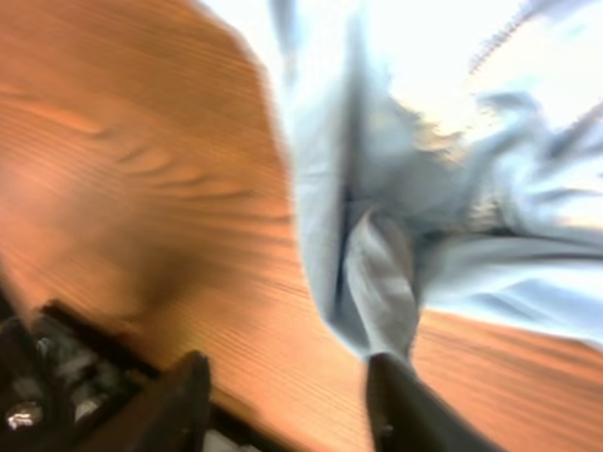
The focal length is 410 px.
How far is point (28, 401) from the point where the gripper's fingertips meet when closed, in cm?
10.8

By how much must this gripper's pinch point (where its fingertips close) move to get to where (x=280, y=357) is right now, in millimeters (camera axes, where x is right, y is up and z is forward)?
(-13, -67, 220)

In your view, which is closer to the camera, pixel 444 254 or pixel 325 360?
pixel 444 254

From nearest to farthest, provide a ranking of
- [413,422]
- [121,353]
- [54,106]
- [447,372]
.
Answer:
[413,422] < [447,372] < [54,106] < [121,353]

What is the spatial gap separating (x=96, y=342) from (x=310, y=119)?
0.995 ft

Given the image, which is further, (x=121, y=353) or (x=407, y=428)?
(x=121, y=353)

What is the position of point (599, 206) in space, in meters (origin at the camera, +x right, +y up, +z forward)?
(0.145, 0.009, 0.202)

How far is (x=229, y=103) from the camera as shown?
265 mm

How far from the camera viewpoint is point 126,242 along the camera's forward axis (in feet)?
1.125

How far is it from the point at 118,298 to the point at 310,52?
0.277m

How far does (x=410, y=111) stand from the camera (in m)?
0.222

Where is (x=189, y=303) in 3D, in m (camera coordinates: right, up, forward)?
(-0.094, -0.064, 0.336)

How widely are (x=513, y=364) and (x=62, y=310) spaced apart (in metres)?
0.408

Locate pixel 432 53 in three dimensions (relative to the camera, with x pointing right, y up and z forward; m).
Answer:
(0.067, 0.088, 0.209)

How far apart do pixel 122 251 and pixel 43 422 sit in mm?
221

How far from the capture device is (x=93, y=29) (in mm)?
289

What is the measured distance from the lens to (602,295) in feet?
0.673

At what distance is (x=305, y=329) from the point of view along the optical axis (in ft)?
0.976

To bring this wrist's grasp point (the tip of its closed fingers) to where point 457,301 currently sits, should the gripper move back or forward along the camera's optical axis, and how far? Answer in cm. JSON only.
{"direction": "forward", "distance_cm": 14.0}

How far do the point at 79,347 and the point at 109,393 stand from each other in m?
0.061

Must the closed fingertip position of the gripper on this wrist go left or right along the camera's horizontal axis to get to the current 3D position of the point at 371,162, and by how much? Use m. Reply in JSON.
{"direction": "right", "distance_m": 0.044}

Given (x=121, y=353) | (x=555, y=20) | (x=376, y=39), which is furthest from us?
(x=121, y=353)

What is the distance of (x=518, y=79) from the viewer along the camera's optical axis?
0.652 feet

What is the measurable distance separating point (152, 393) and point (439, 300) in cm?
20.1

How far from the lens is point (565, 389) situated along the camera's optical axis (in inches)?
9.38

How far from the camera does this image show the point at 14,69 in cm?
33.2

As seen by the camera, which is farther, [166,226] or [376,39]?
[166,226]
